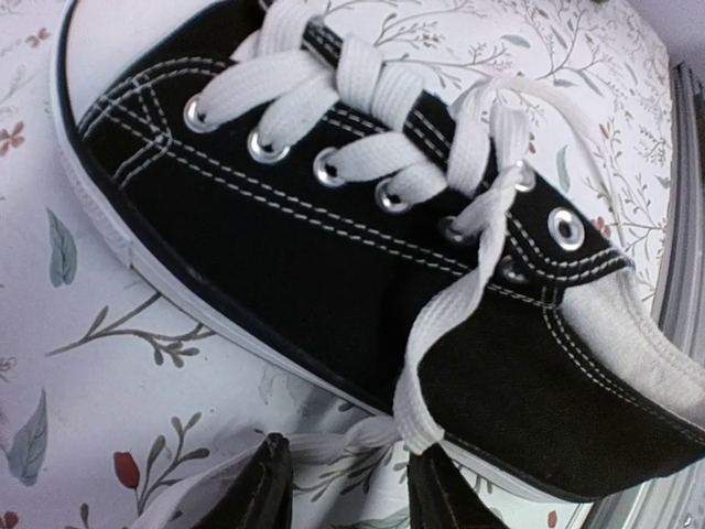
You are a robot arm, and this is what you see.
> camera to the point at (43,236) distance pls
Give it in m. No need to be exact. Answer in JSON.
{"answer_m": 0.09}
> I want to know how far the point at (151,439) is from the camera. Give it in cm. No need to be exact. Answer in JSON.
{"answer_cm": 9}
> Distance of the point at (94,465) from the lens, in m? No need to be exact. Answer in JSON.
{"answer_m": 0.08}
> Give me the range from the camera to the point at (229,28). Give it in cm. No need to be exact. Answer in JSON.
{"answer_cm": 8}
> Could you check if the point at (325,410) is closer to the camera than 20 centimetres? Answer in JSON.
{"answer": true}
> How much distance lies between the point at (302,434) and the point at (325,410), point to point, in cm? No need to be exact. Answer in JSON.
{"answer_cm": 1}
